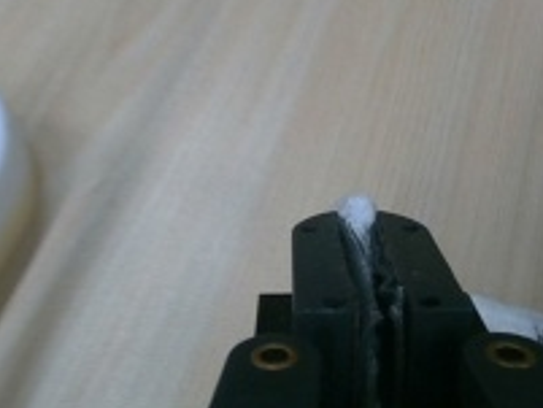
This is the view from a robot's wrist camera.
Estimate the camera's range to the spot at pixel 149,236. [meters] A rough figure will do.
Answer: 0.17 m
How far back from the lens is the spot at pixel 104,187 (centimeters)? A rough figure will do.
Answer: 17 cm
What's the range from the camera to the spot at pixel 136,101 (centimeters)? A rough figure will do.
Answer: 19 cm
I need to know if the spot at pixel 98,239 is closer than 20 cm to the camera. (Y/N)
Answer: Y
